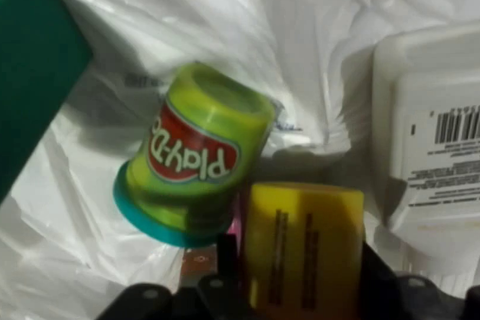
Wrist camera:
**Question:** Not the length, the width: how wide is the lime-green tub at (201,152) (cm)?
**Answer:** roughly 3.8 cm

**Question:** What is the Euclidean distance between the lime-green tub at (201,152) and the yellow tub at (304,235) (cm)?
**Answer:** 4.3 cm or so.

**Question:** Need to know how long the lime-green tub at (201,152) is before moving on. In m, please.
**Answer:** Roughly 0.064 m.

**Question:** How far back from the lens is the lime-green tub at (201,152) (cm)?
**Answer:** The camera is 14.4 cm from the lime-green tub at (201,152).

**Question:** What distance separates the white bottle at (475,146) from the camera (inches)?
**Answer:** Roughly 5.6 in from the viewpoint.

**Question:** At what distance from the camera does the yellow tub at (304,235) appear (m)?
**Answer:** 0.139 m, roughly.

